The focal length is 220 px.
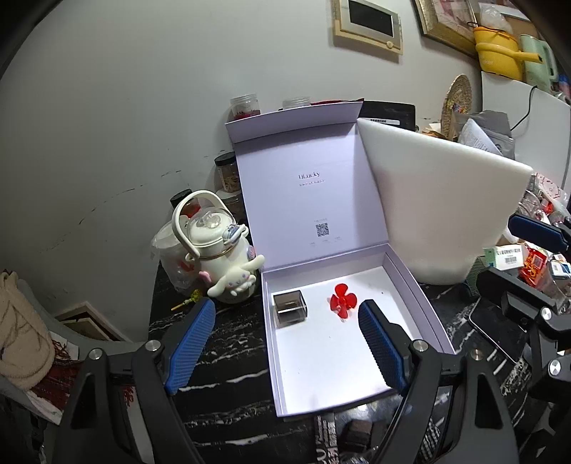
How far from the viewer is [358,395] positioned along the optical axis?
221mm

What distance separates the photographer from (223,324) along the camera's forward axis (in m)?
0.346

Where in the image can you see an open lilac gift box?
(424, 300)

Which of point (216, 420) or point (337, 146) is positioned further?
point (337, 146)

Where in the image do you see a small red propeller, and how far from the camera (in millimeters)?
(343, 301), 314 millimeters

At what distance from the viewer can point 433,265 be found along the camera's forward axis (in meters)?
0.308

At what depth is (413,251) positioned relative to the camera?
0.322 m

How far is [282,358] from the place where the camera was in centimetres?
28.4

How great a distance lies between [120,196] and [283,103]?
1.496 feet

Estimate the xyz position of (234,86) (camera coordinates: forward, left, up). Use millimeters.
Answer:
(392, 112, 346)

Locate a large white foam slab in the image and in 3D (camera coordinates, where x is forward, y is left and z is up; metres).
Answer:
(438, 211), at (0.261, -0.226, 0.045)

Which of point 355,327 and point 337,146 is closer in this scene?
point 355,327

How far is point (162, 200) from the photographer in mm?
486

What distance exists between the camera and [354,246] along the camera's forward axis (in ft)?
1.135

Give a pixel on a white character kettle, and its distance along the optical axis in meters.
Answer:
(218,250), 0.296 meters

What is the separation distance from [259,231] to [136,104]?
0.417 m

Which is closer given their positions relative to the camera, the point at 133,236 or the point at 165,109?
the point at 165,109

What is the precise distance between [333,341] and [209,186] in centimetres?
43.9

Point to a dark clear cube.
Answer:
(289, 308)

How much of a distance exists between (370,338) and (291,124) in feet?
1.103

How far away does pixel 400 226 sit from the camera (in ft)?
1.063

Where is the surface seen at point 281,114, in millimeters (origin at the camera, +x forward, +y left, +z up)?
(297, 5, 195)
